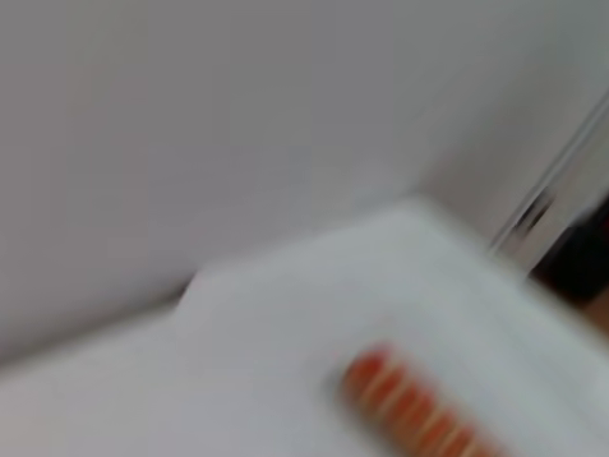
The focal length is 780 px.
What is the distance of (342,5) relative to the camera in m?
0.506

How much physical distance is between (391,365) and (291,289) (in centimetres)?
12.6

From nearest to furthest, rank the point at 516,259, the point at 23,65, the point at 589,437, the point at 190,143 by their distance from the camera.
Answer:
the point at 23,65 < the point at 190,143 < the point at 589,437 < the point at 516,259

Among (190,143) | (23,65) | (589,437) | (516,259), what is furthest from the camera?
(516,259)

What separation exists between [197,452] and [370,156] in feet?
1.104

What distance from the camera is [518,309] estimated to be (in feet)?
2.658

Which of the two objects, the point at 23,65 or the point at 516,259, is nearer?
the point at 23,65

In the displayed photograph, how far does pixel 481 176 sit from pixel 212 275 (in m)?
0.518

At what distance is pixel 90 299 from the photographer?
0.524 metres

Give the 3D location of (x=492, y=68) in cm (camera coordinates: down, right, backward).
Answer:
(-15.9, 18.6, -77.2)

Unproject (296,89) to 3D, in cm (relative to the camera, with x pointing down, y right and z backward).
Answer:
(-9.6, -0.5, -53.5)

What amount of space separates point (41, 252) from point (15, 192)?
6.1 centimetres

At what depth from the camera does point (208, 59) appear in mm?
440

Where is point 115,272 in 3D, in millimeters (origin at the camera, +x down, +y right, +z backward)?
(30, -127, -525)

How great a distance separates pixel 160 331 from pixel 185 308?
0.037 metres

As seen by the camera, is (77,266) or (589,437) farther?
(589,437)

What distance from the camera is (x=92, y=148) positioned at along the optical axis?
41.8cm

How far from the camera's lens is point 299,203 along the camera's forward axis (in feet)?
2.213

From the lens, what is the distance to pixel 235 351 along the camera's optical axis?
57.2cm

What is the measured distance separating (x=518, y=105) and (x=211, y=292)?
0.500 m

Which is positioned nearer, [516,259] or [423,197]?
[423,197]

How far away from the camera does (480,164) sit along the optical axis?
98.7cm

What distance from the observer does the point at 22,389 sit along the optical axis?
46.7cm
